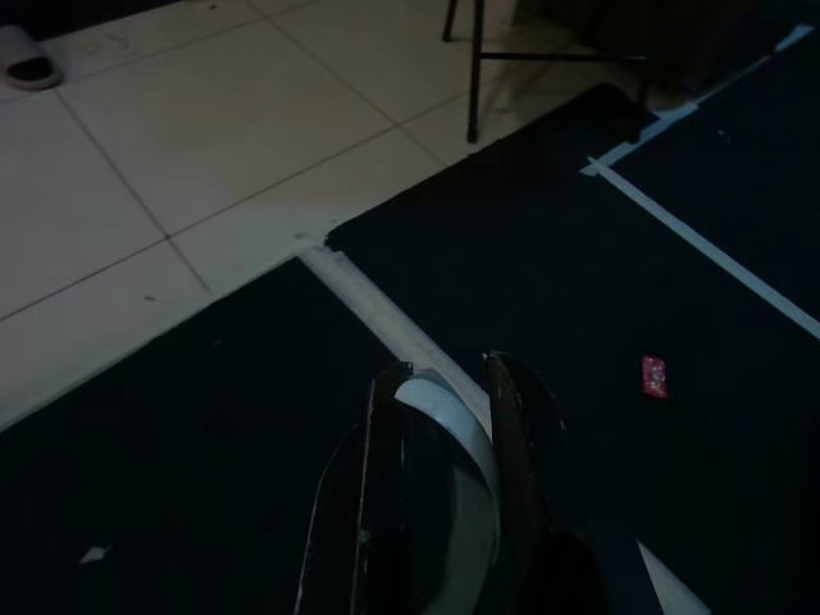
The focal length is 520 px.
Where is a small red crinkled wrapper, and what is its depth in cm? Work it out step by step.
Location: (654, 374)
Endpoints: (654, 356), (654, 396)
Span in the image = 396 - 356 = 40 px
Physical span ~ 6.8 cm
Distance = focal length * physical span / span in the image = 520 * 6.8 / 40 = 88.4 cm
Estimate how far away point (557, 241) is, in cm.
97.5
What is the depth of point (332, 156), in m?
1.073
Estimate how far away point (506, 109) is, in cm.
119.3
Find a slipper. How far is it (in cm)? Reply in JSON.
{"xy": [26, 58], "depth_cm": 111.5}
